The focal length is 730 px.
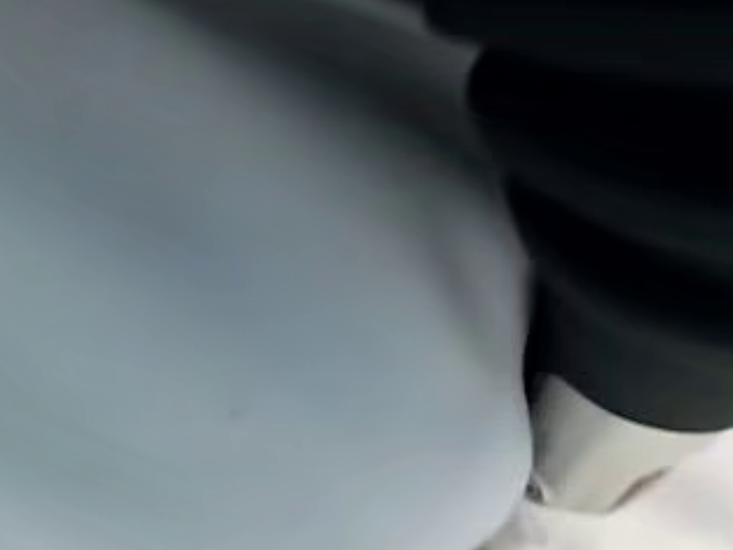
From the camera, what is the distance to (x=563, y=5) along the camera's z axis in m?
0.069

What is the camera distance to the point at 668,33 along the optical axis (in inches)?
2.66

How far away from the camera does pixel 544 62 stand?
0.077 meters

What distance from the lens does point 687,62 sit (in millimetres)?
68

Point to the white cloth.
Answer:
[62,347]
